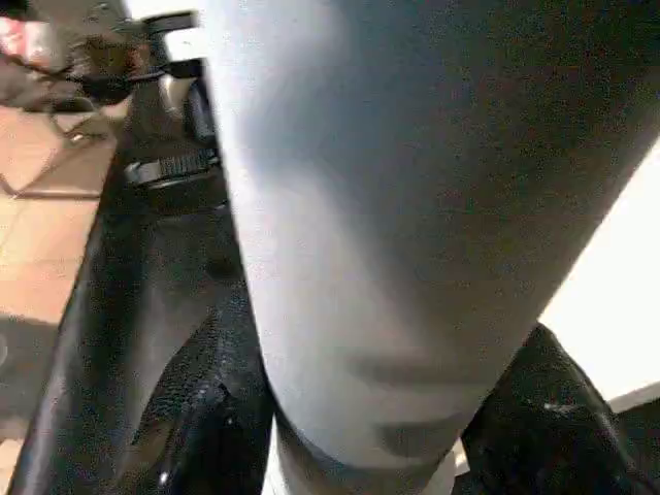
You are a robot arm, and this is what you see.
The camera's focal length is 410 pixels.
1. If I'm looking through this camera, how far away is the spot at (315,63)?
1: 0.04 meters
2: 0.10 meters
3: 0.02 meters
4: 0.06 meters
1
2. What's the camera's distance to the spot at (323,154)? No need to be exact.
0.04 meters
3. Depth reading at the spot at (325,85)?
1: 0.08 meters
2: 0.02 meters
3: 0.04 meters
3
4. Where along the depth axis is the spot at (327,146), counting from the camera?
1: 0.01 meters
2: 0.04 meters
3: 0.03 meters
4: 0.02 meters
2
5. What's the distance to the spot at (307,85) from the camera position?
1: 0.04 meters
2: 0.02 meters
1
